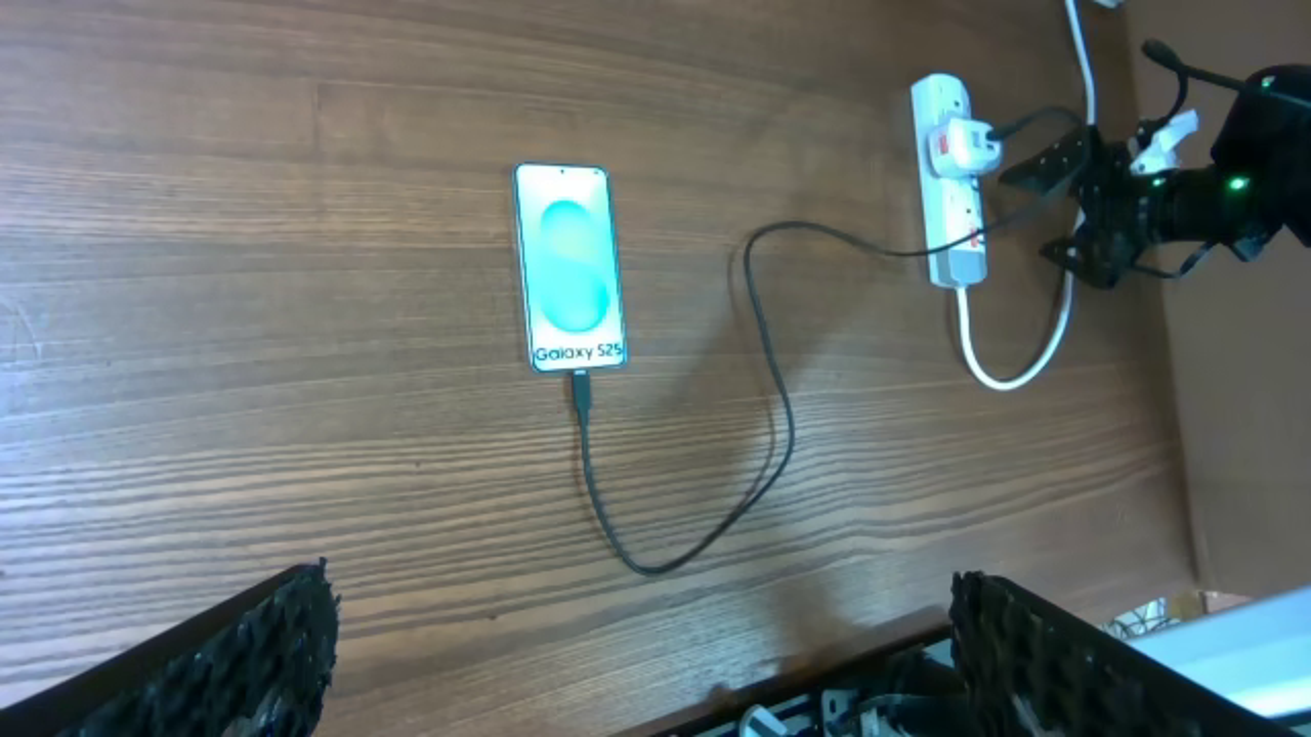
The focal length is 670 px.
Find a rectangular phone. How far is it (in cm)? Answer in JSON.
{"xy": [562, 193], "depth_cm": 46.8}
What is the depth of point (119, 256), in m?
0.355
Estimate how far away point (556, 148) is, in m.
0.477
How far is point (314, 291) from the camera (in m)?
0.397
